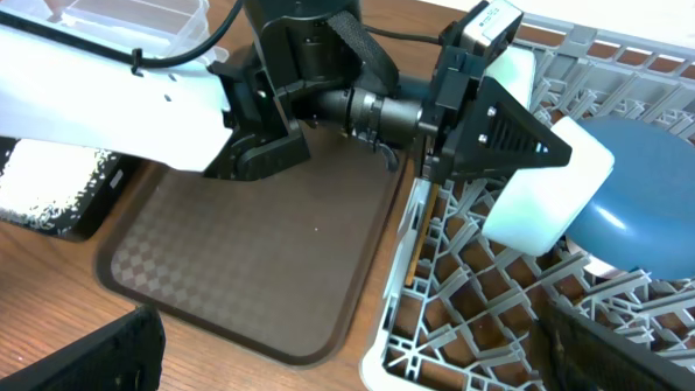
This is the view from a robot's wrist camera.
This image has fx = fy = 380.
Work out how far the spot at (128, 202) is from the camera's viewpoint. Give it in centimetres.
46.0
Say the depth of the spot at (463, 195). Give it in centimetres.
44.6
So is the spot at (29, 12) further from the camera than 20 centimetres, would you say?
yes
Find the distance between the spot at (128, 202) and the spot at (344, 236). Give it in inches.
10.6
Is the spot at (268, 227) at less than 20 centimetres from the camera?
no
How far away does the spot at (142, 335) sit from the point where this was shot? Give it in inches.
3.3
